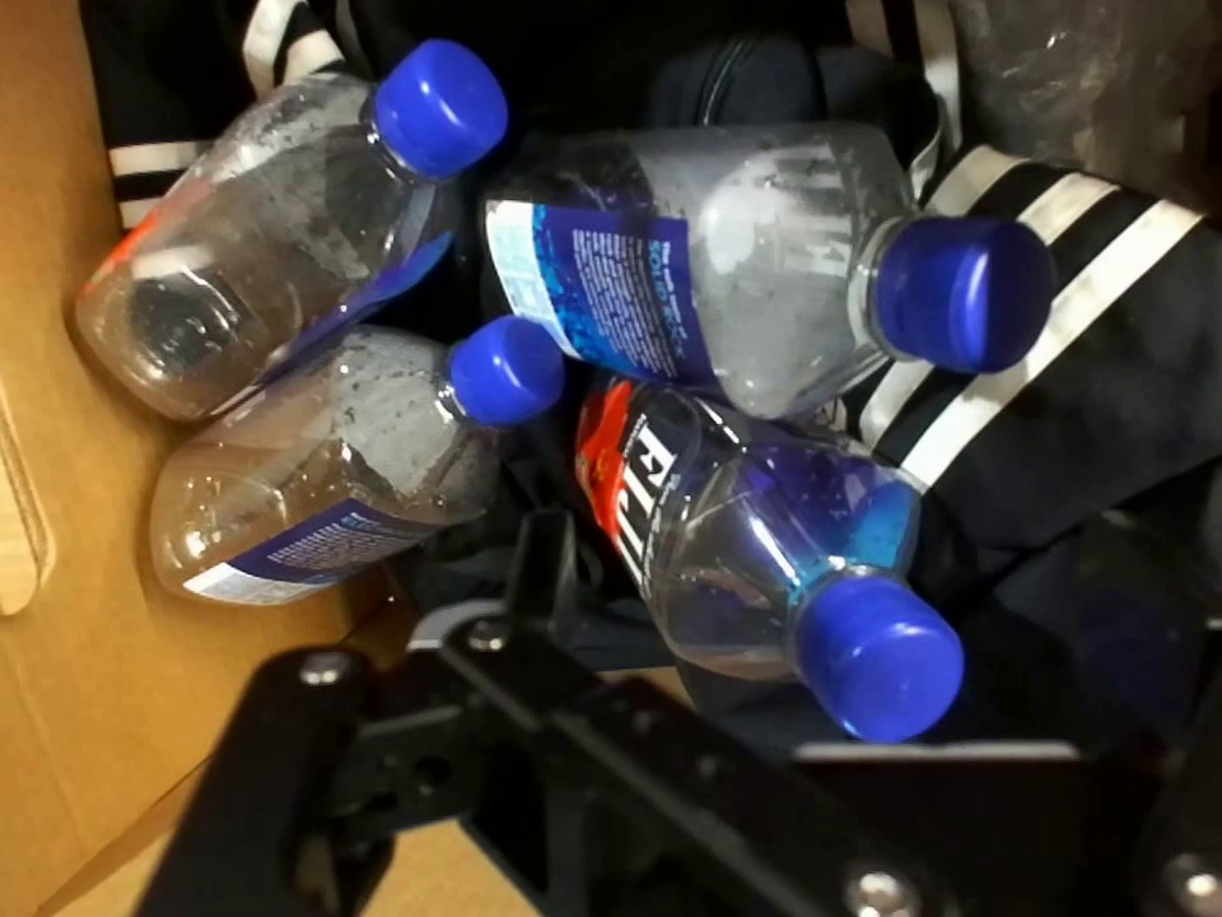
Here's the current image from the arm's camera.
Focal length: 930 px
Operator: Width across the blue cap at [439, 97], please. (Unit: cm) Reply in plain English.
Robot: Just about 3.4 cm.
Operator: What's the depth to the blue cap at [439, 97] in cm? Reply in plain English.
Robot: Depth: 24.3 cm.
